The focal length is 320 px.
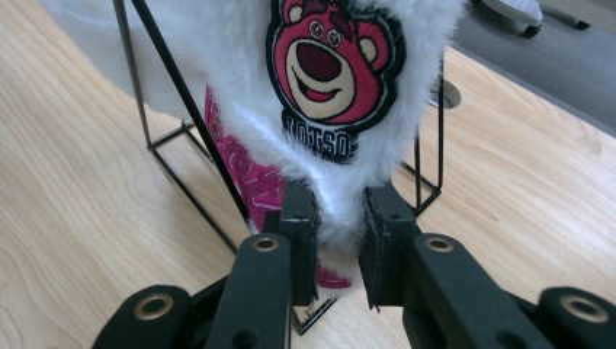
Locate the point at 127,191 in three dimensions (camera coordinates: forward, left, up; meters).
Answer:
(0.242, 0.139, -0.013)

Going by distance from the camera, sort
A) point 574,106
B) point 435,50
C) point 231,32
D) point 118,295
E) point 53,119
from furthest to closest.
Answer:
point 574,106 → point 53,119 → point 118,295 → point 231,32 → point 435,50

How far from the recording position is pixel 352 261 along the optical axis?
0.333 ft

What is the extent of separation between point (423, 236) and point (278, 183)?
0.177ft

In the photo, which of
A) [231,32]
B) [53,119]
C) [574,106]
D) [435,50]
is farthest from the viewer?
[574,106]

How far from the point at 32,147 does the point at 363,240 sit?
294 millimetres

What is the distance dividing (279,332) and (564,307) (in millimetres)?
49

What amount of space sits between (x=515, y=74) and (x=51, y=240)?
5.267 ft

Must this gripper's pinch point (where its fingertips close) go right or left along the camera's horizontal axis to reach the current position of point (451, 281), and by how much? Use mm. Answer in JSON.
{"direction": "right", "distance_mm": 18}

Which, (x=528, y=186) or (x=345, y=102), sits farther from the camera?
(x=528, y=186)

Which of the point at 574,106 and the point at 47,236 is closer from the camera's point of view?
the point at 47,236

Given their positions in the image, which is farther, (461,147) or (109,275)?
(461,147)

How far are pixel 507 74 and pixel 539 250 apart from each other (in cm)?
135.7

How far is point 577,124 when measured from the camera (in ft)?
1.075

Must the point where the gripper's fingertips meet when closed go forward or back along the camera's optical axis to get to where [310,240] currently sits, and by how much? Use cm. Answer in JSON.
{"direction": "back", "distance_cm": 3.3}

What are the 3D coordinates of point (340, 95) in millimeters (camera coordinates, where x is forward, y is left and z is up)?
(92, -10, 23)

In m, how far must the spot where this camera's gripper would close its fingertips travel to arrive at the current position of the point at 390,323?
0.139

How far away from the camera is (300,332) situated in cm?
19.8

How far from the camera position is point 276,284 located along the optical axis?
58 mm

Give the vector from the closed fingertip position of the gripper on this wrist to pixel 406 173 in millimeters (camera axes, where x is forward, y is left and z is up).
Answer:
(160, -76, 7)

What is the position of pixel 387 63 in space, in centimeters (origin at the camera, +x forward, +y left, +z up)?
(8.3, -2.1, 2.9)

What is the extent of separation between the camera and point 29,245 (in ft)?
0.704

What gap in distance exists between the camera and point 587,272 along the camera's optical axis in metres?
0.239

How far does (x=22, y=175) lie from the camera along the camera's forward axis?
24.1 centimetres

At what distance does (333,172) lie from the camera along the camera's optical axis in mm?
102

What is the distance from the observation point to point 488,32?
148.6 centimetres

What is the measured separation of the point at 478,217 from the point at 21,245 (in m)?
0.339
